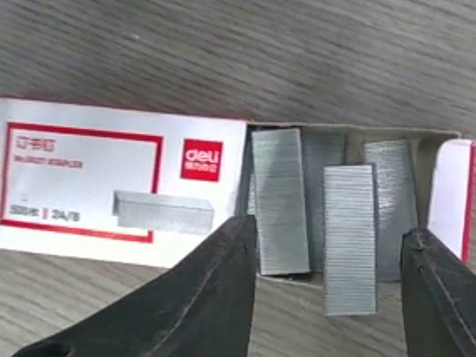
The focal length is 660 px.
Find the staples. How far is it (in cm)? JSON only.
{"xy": [351, 237], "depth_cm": 15.8}
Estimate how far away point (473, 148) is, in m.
0.156
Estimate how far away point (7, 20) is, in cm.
18.0
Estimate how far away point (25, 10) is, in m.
0.180
